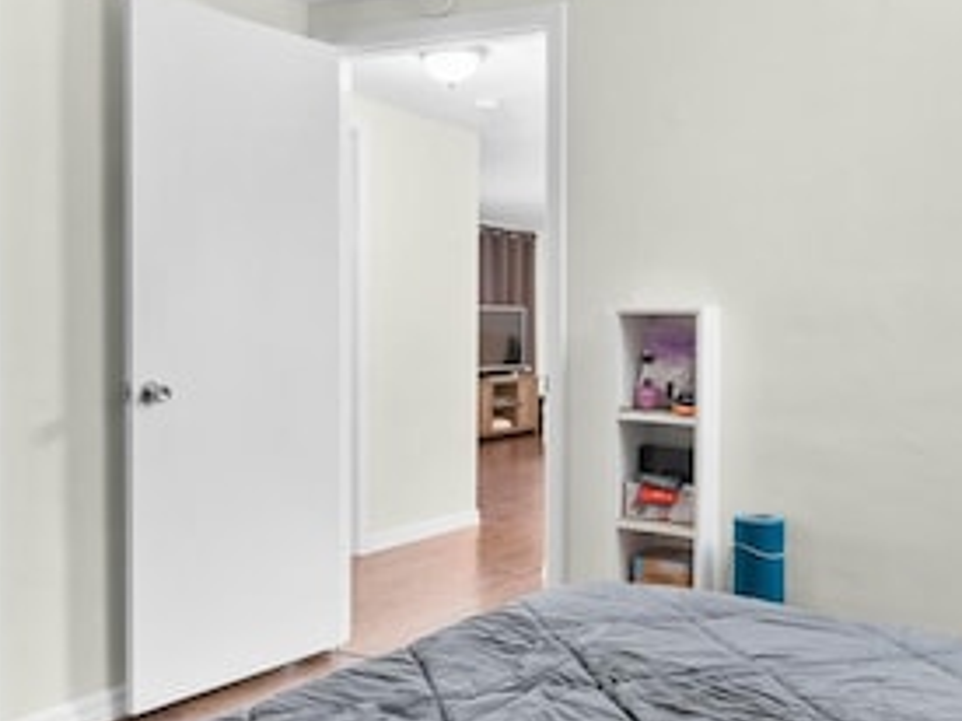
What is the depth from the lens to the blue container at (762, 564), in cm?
303.3
